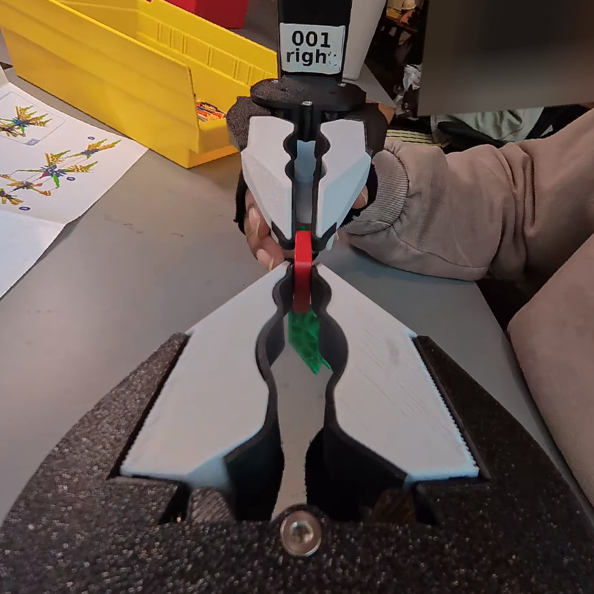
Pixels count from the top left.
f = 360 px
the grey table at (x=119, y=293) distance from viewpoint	253 mm
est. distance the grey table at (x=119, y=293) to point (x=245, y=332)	190 mm
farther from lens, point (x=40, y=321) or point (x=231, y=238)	Point (x=231, y=238)
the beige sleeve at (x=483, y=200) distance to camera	335 mm
